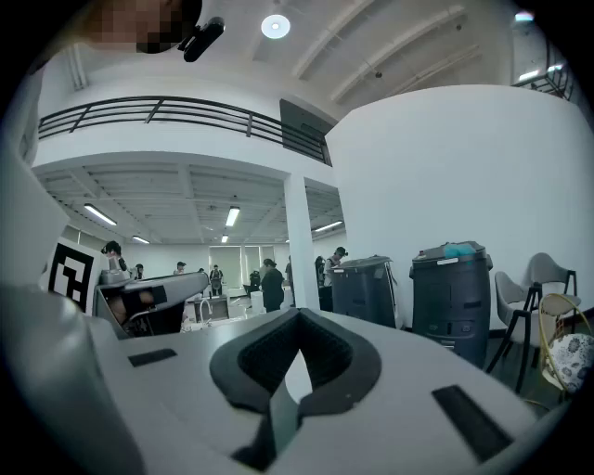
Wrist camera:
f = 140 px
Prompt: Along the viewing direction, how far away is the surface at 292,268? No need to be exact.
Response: 1.8m

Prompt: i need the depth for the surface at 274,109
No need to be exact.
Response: 2.4m

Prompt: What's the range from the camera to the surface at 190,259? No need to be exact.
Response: 4.6m

